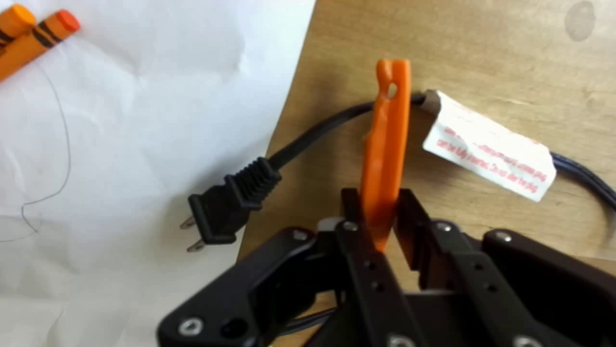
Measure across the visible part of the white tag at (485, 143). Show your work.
Physical span: about 2.4 cm
Edge pixels: (472, 170), (496, 123)
Span in pixels = sqrt((496 - 472)^2 + (170 - 123)^2) = 53 px
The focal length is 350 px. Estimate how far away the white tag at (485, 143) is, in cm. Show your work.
Distance from the camera = focal length * physical span / span in pixels = 350 * 2.4 / 53 = 15.8 cm
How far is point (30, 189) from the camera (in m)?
0.156
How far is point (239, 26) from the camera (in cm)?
13.6
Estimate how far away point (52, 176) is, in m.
0.154
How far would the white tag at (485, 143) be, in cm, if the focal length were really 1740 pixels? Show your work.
Distance from the camera = focal length * physical span / span in pixels = 1740 * 2.4 / 53 = 78.8 cm
